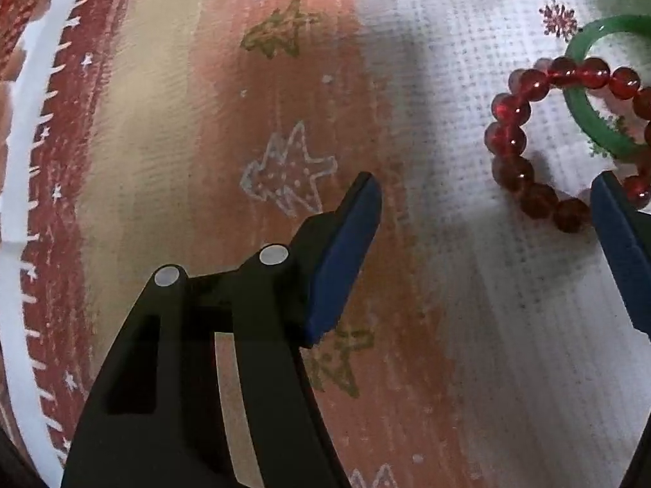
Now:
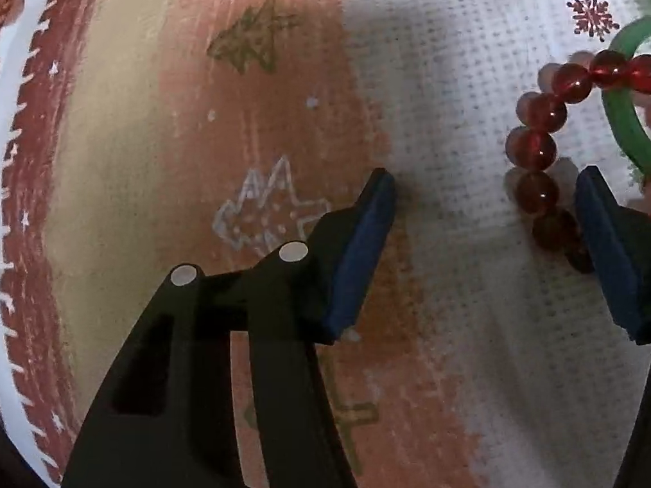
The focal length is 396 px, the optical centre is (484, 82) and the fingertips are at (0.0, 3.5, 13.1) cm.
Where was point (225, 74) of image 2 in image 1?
[256, 60]
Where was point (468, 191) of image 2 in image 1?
[454, 154]
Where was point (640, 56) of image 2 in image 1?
[590, 58]
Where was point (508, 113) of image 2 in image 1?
[488, 93]
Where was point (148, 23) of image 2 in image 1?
[184, 21]
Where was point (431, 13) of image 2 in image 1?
[427, 12]
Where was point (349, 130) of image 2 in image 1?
[356, 100]
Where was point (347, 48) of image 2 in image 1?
[359, 37]
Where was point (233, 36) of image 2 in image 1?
[263, 31]
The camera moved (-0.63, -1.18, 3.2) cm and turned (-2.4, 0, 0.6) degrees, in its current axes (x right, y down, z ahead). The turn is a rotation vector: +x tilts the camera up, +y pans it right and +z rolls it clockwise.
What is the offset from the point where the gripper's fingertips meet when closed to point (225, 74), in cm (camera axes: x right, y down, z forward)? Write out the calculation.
Match in image 1: (256, 60)
Lens distortion: too large to triangulate
Depth ≈ 12.7 cm
Right of the camera ≈ -9.9 cm
Down from the camera ≈ -0.3 cm
From the fingertips = (right, down, depth) - fingertips = (-9.9, -0.3, 12.7) - (0.0, 3.5, 13.1) = (-9.9, -3.8, -0.4) cm
Would the fingertips close on that exact spot? no
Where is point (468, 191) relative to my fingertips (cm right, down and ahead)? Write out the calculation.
Match in image 1: (454, 154)
Lens distortion: small
Without the rotation = (454, 154) rotated by (2.4, 0, -0.6) degrees = (455, 137)
Disparity in y = 137 - 191 = -54 px
Pixels from centre = 137 - 82 = 55 px
Depth = (focal length · move down - pixels from centre · move ahead) / disparity = (396 · (-1.18) - 55 · 3.2) / (-54) = (-467.28 - 176) / (-54) = -643.28 / (-54) = 11.9 cm
Right of the camera = (x - centre x) · depth / focal length = (468 - 484) · 11.9 / 396 = -0.5 cm
Down from the camera = (y - centre y) · depth / focal length = (191 - 82) · 11.9 / 396 = 3.3 cm
From the fingertips = (right, down, depth) - fingertips = (-0.5, 3.3, 11.9) - (0.0, 3.5, 13.1) = (-0.5, -0.2, -1.2) cm
Would the fingertips close on that exact spot? yes
